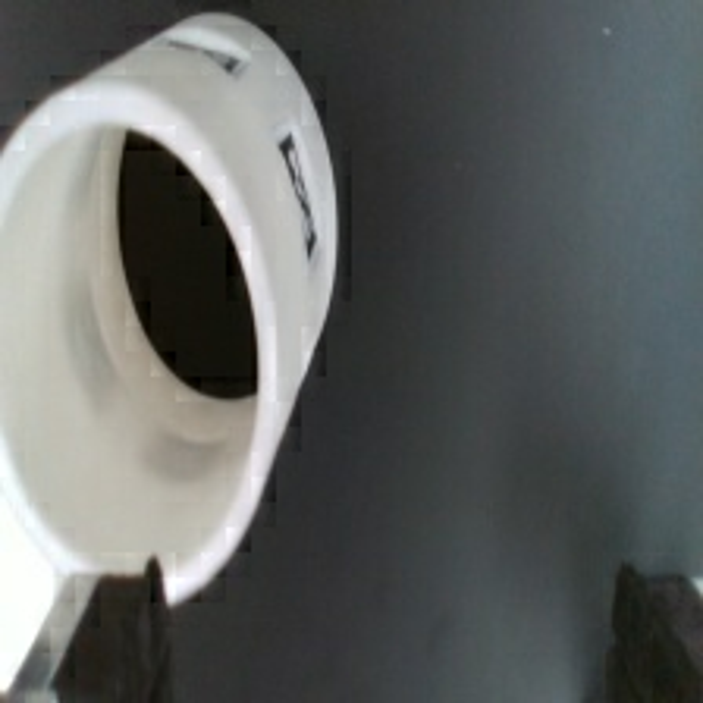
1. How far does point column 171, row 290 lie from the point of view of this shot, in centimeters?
roughly 20 cm
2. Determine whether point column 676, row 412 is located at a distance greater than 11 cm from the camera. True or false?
true
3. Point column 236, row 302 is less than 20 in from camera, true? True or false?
true
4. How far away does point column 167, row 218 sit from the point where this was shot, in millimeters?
roughly 195 mm
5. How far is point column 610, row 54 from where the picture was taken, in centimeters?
roughly 20 cm
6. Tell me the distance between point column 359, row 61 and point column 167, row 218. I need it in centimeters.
roughly 8 cm
